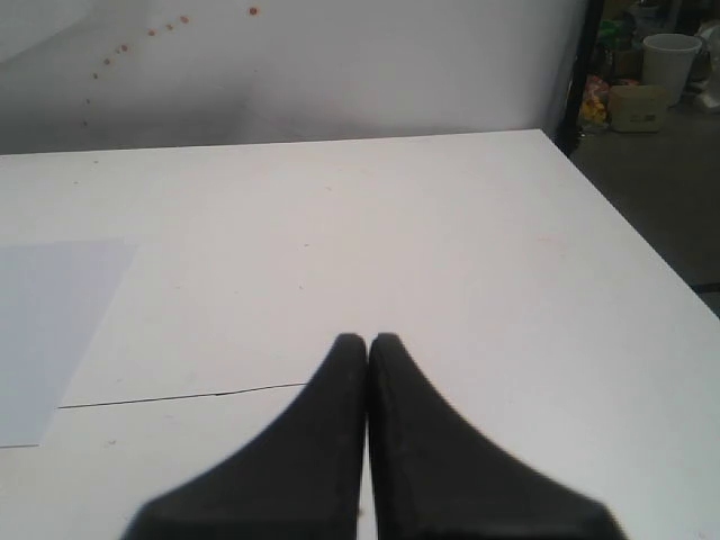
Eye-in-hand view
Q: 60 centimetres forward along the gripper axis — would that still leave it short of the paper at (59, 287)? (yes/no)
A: No
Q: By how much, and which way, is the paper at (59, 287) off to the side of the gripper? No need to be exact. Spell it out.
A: Left: twenty-four centimetres
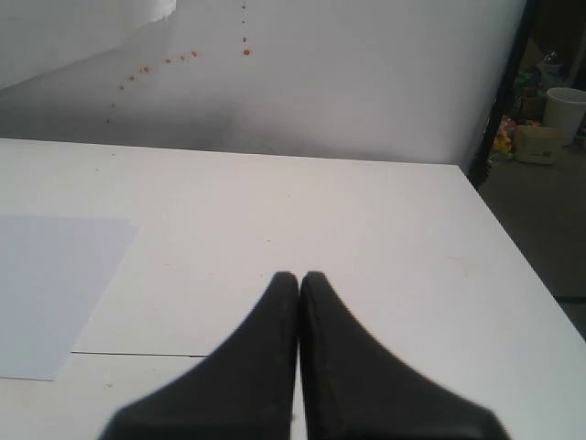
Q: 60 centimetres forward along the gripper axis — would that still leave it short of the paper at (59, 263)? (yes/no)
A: No
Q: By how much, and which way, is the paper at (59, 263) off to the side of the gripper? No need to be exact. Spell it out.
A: Left: twenty-three centimetres
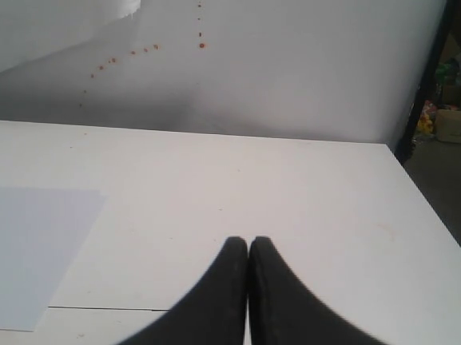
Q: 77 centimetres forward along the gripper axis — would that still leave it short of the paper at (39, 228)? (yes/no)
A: No
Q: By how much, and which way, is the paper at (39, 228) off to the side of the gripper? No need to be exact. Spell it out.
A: Left: twenty-three centimetres
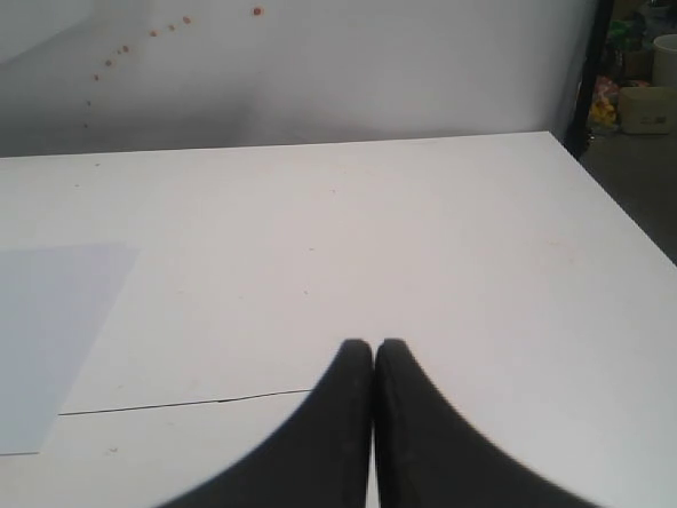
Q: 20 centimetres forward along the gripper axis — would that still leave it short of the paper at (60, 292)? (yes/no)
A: Yes
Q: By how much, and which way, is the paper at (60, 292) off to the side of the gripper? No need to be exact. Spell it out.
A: Left: twenty-four centimetres
